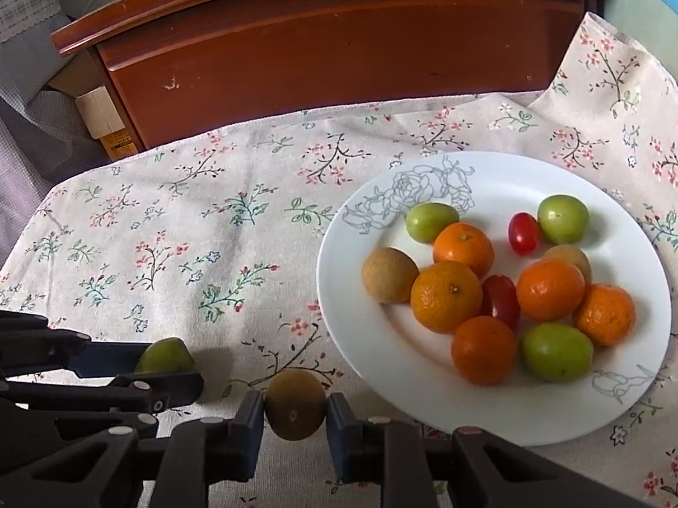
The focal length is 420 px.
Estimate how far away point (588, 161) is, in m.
0.25
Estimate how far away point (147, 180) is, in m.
0.36
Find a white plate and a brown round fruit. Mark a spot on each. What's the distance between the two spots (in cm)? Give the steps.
White plate: pixel (402, 361), depth ≈ 18.8 cm
Brown round fruit: pixel (296, 396), depth ≈ 13.7 cm
Offset in the image plane ≈ 5.0 cm
Depth offset = 18.8 − 13.7 = 5.1 cm
Straight-line distance = √(offset in the image plane² + depth offset²) = √(5.0² + 5.1²) = 7.1 cm
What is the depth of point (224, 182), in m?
0.33
